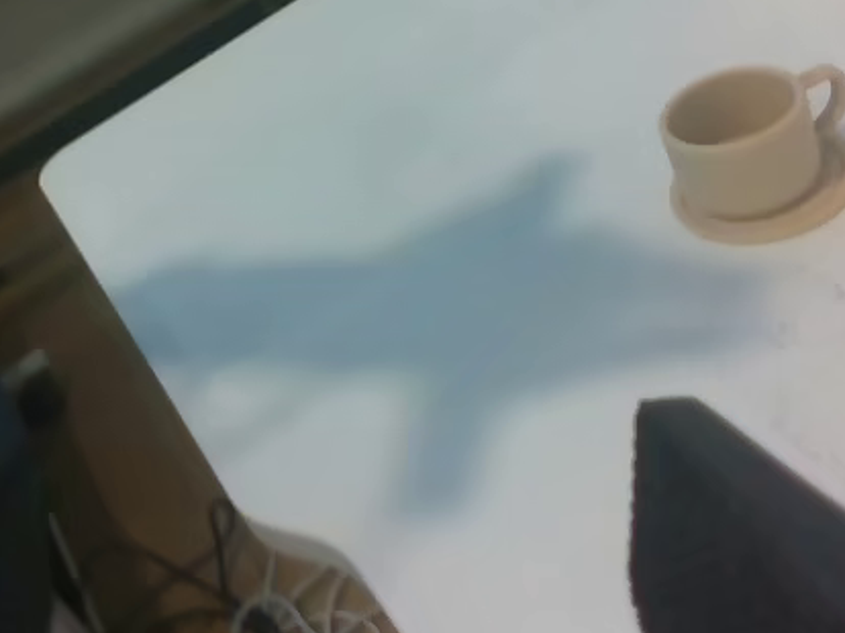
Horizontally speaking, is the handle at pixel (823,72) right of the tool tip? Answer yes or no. yes
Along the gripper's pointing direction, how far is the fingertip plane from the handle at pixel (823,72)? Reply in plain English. Something like 37.3 centimeters.
